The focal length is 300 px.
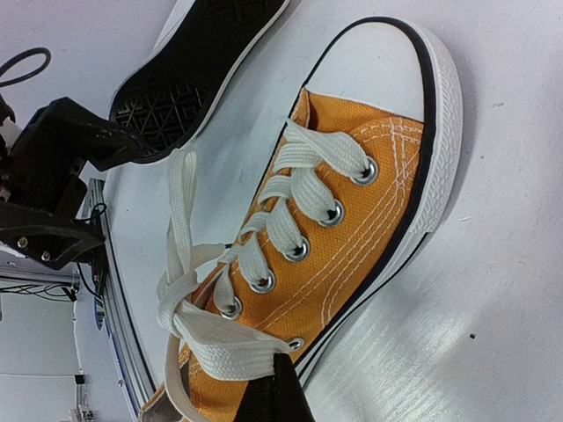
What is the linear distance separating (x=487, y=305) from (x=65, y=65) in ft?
2.318

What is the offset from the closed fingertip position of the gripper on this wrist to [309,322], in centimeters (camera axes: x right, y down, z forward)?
(1.0, -1.2, 0.8)

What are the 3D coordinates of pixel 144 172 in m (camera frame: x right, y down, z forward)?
(-0.183, -0.055, 0.397)

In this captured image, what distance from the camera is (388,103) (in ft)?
0.290

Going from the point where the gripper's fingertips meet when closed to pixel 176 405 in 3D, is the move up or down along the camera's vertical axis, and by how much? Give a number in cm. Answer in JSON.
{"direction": "down", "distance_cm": 2.9}

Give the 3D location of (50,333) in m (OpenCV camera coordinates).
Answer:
(-1.175, 0.637, 1.197)

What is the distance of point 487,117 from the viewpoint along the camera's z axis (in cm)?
10.0

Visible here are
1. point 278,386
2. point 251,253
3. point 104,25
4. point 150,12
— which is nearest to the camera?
point 278,386

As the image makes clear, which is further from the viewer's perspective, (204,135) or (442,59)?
(204,135)

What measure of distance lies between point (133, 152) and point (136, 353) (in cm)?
28.1

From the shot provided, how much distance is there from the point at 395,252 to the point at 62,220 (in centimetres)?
15.8

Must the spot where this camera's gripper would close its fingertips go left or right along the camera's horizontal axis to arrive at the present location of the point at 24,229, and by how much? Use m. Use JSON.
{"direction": "left", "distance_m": 0.142}

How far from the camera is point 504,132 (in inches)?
3.71

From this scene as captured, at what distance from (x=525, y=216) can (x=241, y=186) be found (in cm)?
17.7

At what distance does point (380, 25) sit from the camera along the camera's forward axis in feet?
0.307

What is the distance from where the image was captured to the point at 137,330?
354 millimetres

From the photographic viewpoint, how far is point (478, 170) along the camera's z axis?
10.2 cm

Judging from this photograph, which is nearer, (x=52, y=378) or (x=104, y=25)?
(x=104, y=25)

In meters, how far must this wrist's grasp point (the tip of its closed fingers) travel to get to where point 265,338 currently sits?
0.010

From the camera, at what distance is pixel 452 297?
0.339ft

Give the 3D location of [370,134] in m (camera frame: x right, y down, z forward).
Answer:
(0.030, -0.024, 0.090)

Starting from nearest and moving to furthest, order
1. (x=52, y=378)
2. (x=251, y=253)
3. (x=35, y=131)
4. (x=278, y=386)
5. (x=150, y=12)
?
(x=278, y=386), (x=251, y=253), (x=35, y=131), (x=150, y=12), (x=52, y=378)

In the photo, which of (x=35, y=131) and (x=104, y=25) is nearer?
(x=35, y=131)

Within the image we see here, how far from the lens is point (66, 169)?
189 mm

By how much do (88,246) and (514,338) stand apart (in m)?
0.208

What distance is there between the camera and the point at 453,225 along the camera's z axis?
0.353 feet

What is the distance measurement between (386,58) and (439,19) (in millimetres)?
69
